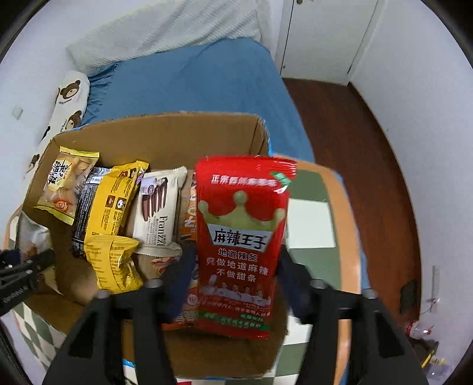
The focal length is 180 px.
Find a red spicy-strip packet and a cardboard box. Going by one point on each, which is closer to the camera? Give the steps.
Red spicy-strip packet: at (242, 193), depth ≈ 8.7 cm
Cardboard box: at (170, 141), depth ≈ 21.2 cm
Depths: 8.7 < 21.2
Answer: red spicy-strip packet
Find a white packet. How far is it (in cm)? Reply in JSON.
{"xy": [158, 199], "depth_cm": 21.4}
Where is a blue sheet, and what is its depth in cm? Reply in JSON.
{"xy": [227, 75], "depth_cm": 76.6}
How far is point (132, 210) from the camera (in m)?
0.226
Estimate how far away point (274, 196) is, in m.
0.084
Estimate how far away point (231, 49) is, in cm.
85.1
